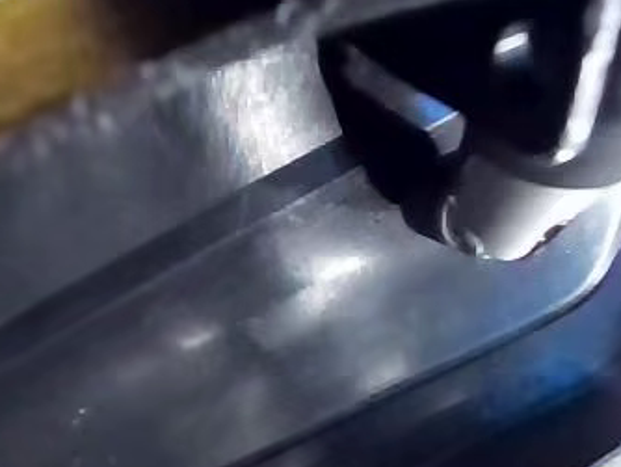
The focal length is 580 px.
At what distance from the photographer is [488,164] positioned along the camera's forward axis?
0.085 m

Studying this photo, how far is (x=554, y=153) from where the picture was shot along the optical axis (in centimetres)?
7.6

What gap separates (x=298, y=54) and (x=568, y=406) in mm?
147

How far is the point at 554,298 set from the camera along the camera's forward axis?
162 mm

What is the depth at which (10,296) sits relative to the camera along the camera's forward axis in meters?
0.095

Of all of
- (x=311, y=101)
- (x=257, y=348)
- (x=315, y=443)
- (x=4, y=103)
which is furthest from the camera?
(x=315, y=443)

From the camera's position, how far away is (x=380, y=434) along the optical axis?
188mm

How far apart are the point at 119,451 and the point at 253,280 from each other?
65mm

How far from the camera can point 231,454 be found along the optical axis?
152 millimetres

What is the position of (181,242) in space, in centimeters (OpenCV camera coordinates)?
(-2.4, 0.2, 10.8)

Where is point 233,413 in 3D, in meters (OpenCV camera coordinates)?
(-0.019, 0.046, 0.144)

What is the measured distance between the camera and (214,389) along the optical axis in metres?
0.136

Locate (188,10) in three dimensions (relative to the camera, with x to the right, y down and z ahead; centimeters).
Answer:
(-1.3, -2.4, 6.5)

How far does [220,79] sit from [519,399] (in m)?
0.145

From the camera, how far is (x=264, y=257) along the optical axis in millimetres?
117

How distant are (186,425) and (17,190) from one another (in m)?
0.087

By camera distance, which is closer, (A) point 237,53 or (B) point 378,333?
(A) point 237,53

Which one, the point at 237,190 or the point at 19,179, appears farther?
the point at 237,190

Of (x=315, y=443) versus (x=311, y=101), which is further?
(x=315, y=443)

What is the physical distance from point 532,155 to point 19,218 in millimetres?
72

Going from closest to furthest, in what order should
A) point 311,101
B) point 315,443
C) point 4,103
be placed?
point 4,103 < point 311,101 < point 315,443

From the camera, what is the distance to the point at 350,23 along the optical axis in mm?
65

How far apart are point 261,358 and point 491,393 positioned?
0.085 meters
